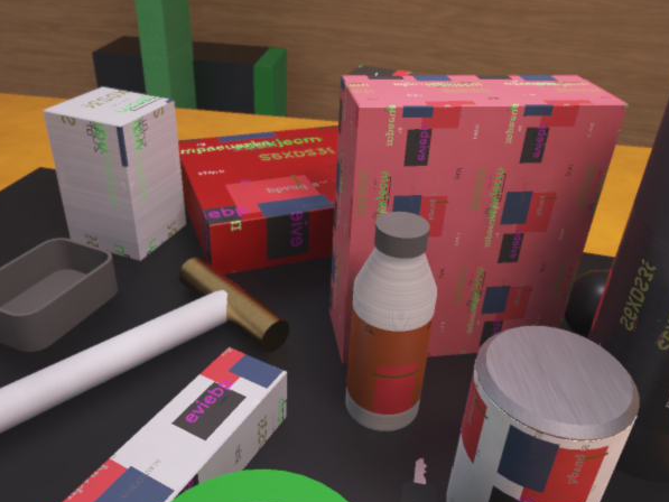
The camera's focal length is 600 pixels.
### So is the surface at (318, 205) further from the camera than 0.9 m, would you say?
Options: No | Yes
No

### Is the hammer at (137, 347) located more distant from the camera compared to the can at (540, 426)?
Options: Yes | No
Yes

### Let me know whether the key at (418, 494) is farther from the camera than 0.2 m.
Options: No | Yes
Yes

